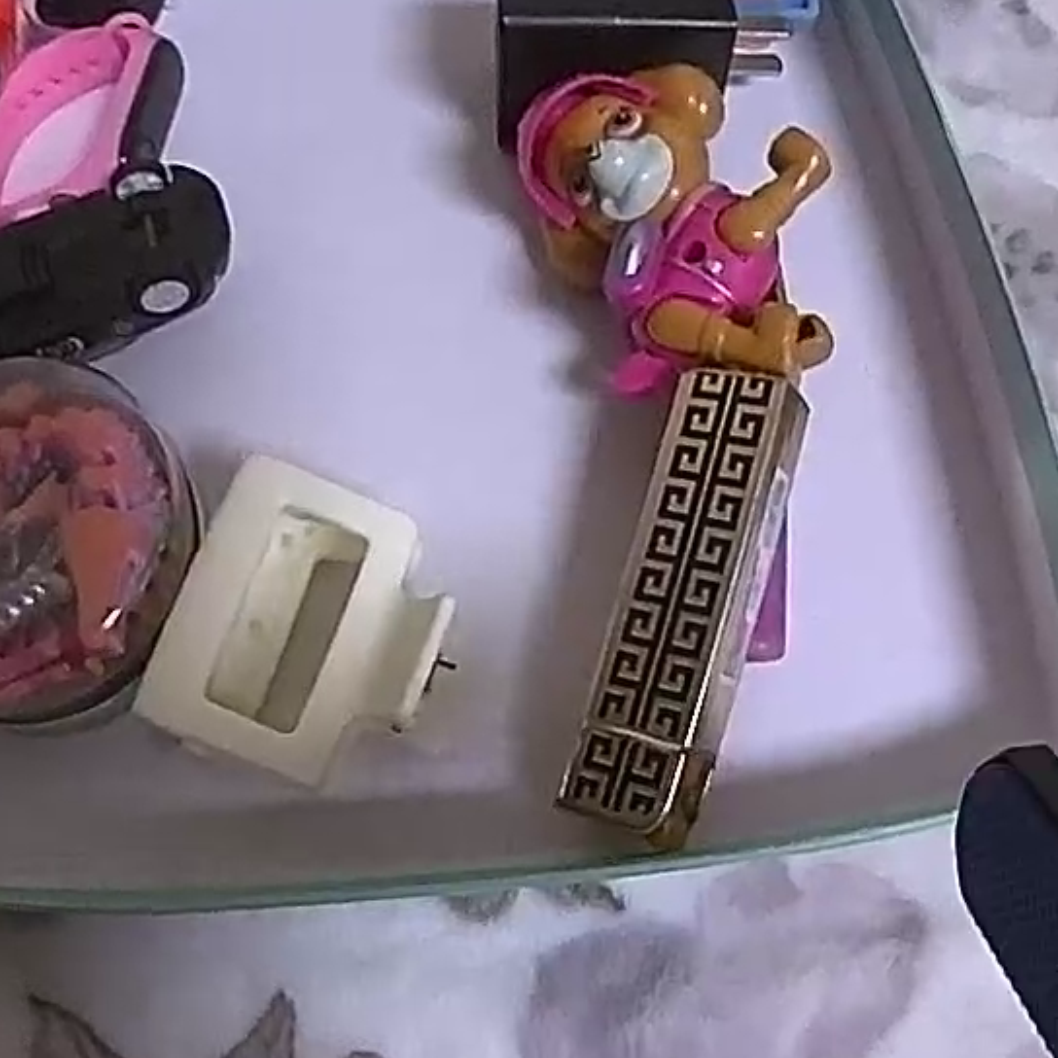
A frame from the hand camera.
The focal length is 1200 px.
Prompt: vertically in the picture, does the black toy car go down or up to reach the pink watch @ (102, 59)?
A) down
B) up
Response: B) up

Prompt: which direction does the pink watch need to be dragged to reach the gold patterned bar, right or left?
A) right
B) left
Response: A) right

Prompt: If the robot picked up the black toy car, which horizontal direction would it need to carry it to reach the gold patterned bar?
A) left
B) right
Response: B) right

